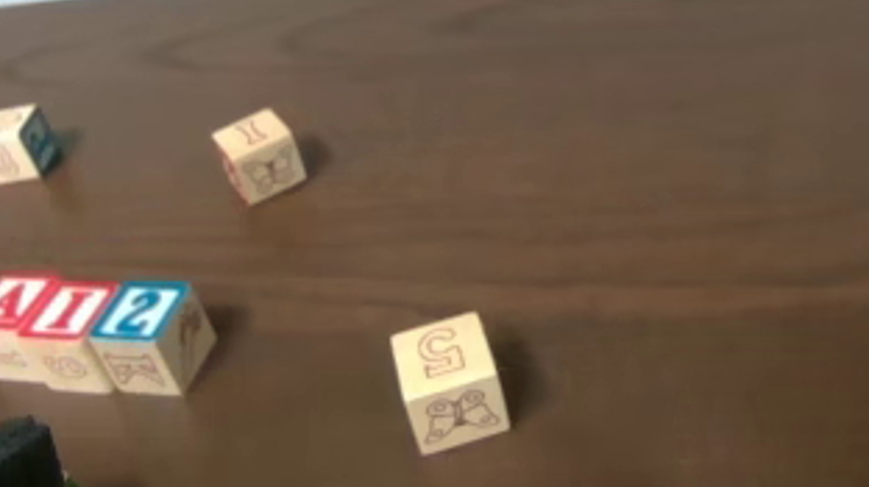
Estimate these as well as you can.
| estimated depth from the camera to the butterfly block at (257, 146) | 41.1 cm |
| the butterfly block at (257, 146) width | 3.4 cm |
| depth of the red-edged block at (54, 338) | 32.7 cm |
